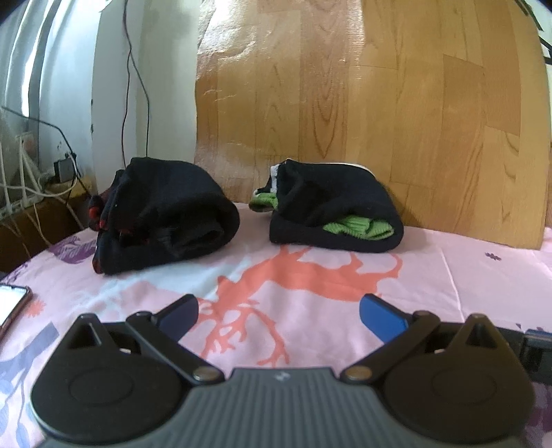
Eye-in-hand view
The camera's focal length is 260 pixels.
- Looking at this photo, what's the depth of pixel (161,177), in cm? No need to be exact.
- 31 cm
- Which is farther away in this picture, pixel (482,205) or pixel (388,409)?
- pixel (482,205)
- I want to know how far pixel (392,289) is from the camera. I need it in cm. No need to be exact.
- 25 cm
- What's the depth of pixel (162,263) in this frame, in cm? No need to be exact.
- 27 cm
